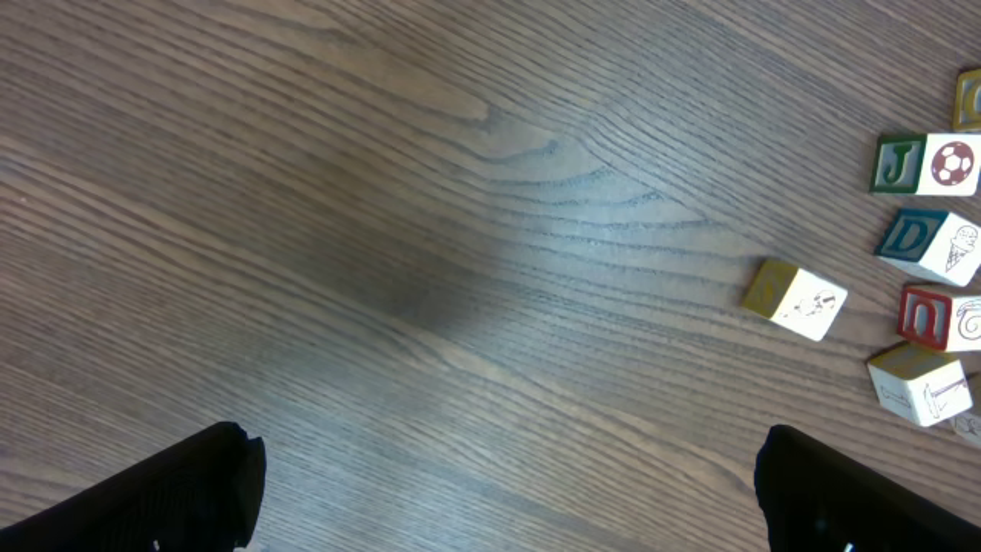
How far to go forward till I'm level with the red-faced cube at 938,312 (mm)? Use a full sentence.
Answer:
Depth-wise, along the approach, the red-faced cube at 938,312 lies in front of the fingers by 160mm.
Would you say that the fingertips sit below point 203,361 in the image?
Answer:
Yes.
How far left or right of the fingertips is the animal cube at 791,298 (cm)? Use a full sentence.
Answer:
Relative to the jaws, the side-to-side position of the animal cube at 791,298 is 15.1cm to the right.
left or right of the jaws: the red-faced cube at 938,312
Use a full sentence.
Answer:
Compared with the jaws, the red-faced cube at 938,312 is off to the right.
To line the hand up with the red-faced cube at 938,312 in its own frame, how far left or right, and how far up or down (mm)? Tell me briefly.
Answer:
Move 240mm to the right and 61mm down.
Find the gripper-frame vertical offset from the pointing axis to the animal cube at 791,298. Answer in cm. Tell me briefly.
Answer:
It's 4.7cm down in the gripper's frame.
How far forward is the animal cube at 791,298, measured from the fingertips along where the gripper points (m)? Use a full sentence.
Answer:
Along where the gripper points, the separation between its tips and the animal cube at 791,298 is 0.149m.
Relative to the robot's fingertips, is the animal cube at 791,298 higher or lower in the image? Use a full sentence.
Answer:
In the image, the animal cube at 791,298 appears higher than the robot's fingertips.
